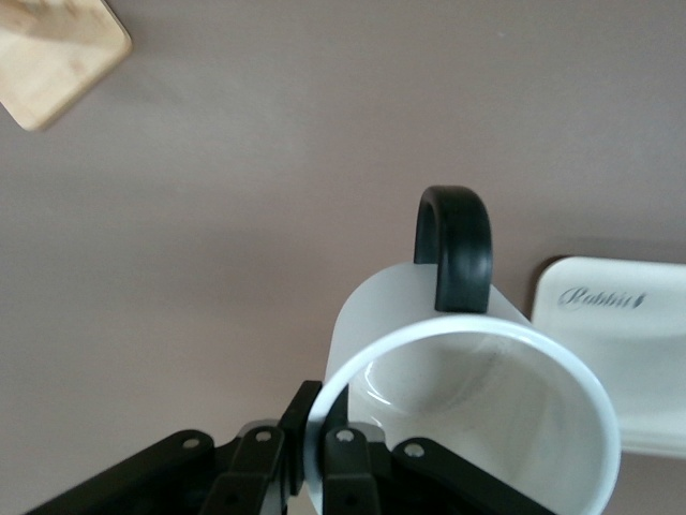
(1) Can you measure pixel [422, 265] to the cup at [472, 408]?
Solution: The distance of pixel [422, 265] from the cup at [472, 408] is about 77 mm.
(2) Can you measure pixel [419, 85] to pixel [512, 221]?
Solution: The distance of pixel [419, 85] from pixel [512, 221] is about 172 mm.
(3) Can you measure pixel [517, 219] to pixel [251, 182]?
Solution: The distance of pixel [517, 219] from pixel [251, 182] is about 289 mm.
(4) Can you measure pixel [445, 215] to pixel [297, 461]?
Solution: The distance of pixel [445, 215] from pixel [297, 461] is about 88 mm.
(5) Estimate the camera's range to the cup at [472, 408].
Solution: The depth of the cup at [472, 408] is 197 mm.
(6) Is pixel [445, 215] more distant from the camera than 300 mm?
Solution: Nope
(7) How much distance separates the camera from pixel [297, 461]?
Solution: In this image, the depth of pixel [297, 461] is roughly 126 mm.
